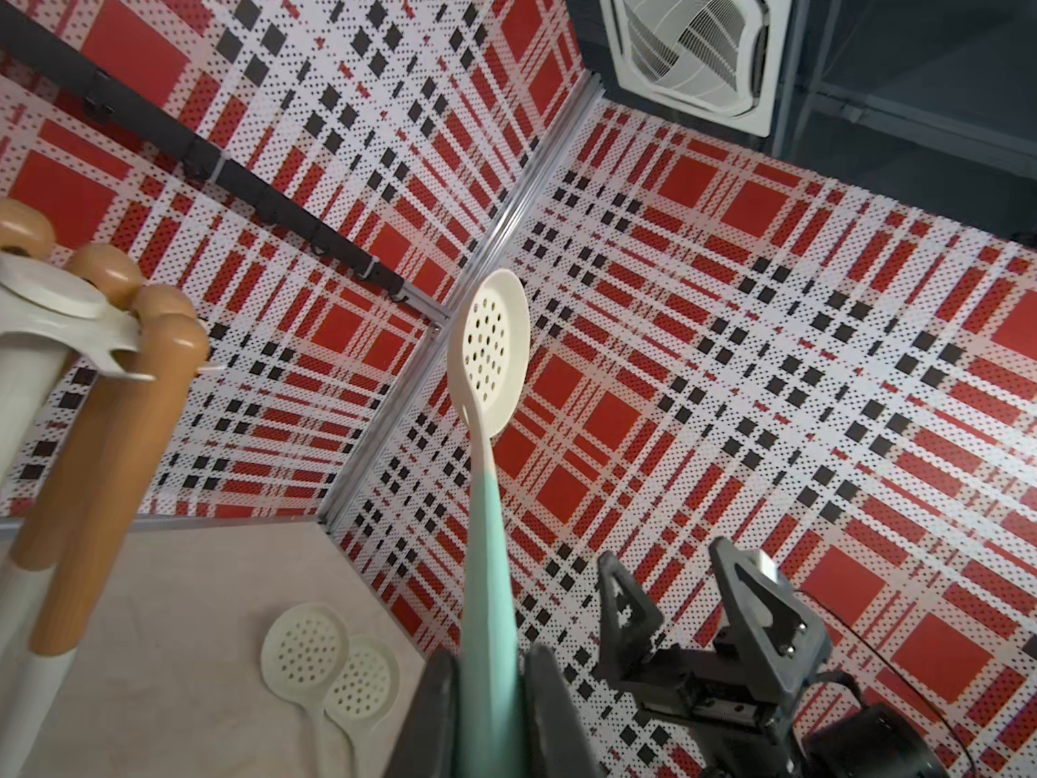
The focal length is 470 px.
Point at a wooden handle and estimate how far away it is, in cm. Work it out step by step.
Pixel: (174, 342)
Edge pixels: (49, 656), (184, 316)
Span in the image = √((184 - 49)² + (656 - 316)²) = 366 px
Real span ≈ 12.5 cm
Distance from the camera = focal length × real span / span in the image = 470 × 12.5 / 366 = 16.1 cm
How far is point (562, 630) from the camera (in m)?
0.747
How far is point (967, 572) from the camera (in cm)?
55.2
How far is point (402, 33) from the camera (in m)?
0.566
